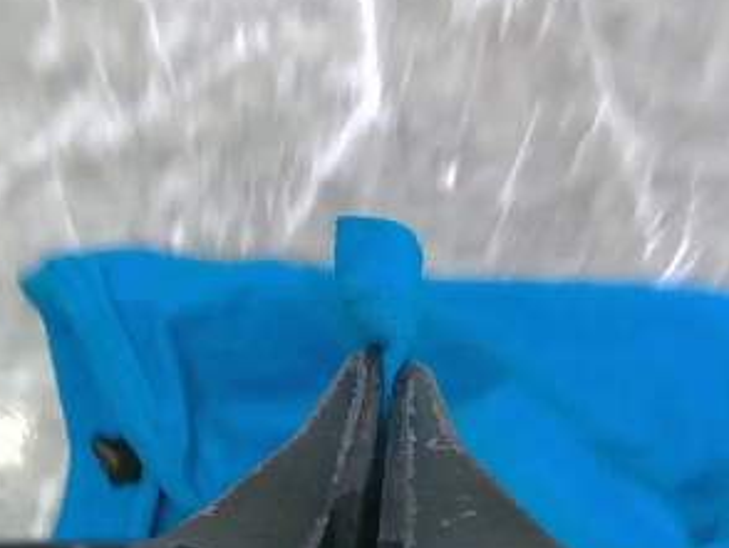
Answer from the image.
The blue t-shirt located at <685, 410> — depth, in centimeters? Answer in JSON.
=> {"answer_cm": 38.9}
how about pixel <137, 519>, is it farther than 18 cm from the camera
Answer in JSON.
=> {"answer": true}
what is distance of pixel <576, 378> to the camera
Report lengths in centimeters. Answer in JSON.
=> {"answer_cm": 37.9}
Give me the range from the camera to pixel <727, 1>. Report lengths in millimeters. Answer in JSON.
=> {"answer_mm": 466}
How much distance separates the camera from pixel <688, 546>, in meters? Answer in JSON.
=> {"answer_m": 0.350}
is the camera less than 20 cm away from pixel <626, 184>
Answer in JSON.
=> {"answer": false}
